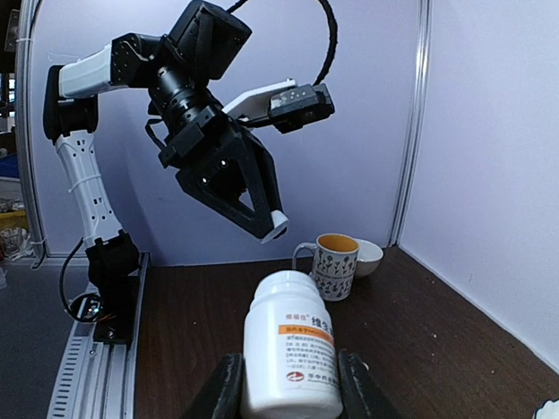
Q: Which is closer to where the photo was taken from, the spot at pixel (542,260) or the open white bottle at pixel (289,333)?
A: the open white bottle at pixel (289,333)
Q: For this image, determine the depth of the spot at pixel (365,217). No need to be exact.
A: roughly 87 centimeters
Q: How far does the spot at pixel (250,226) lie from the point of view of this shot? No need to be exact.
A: roughly 24 centimeters
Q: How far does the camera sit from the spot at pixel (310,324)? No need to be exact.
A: roughly 9 centimeters
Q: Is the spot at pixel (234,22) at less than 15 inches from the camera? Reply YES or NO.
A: YES
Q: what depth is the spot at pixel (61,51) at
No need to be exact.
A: roughly 49 centimeters
